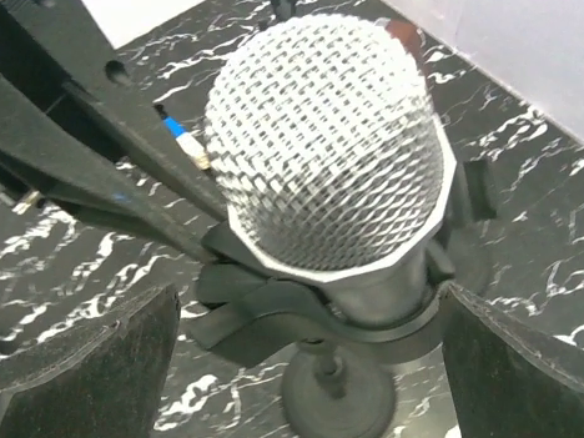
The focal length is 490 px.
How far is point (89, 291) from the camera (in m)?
0.558
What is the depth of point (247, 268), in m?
0.187
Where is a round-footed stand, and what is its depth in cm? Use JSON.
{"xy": [340, 394], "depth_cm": 47.2}
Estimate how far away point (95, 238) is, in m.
0.593
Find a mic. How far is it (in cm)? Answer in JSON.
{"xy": [331, 156], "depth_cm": 10.6}
